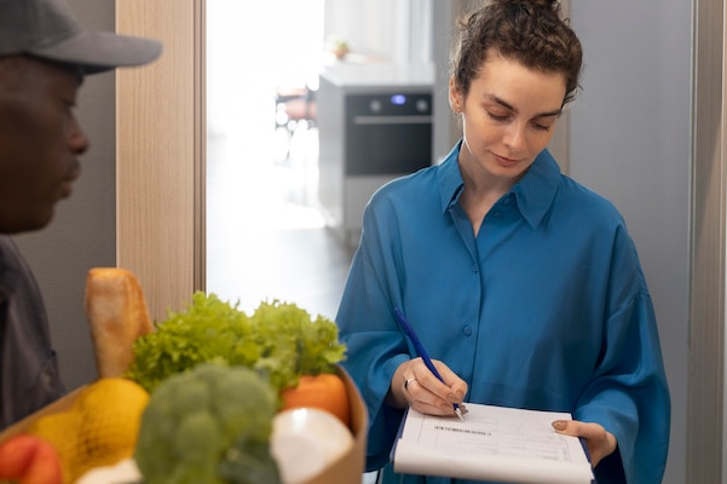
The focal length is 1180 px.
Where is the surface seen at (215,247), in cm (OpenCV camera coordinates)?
(-94, 3, 756)

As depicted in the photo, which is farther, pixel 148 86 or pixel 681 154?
pixel 681 154

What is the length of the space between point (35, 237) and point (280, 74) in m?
12.4

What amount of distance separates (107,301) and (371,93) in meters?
6.32

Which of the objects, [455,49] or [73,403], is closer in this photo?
[73,403]

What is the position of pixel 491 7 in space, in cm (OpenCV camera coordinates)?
(21, -38, 193)

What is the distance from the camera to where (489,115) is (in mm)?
1785

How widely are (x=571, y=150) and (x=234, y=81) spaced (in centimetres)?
1138

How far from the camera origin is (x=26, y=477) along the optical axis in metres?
0.98

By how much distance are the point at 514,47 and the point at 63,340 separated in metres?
0.81

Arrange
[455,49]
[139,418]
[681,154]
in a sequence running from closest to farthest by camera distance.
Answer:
1. [139,418]
2. [455,49]
3. [681,154]

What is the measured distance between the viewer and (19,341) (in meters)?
1.22

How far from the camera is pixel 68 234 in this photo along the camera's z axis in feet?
5.70

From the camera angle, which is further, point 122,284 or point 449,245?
point 449,245

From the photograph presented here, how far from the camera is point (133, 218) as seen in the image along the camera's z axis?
1.76 meters

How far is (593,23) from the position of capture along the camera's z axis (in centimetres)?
280

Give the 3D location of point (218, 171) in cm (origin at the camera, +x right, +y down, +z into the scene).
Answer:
(-134, -65, 1093)

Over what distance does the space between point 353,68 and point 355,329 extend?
690 centimetres

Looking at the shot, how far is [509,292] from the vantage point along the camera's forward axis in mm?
1864

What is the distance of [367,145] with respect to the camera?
7570 millimetres

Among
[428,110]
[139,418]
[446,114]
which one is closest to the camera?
[139,418]

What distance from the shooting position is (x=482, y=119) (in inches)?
70.4

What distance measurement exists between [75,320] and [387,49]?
418 inches
